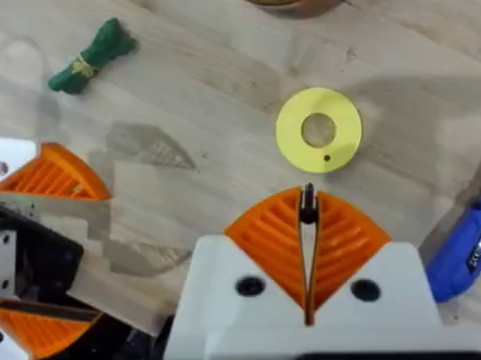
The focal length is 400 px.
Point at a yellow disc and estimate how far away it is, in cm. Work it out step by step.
Pixel: (316, 100)
Edges: (276, 130), (361, 130)
Span in pixels = 361 - 276 = 85 px
Actual span ~ 8.7 cm
Depth = focal length * actual span / span in pixels = 400 * 8.7 / 85 = 40.9 cm
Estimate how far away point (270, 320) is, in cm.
12.1
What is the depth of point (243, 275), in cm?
14.2
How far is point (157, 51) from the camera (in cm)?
42.4
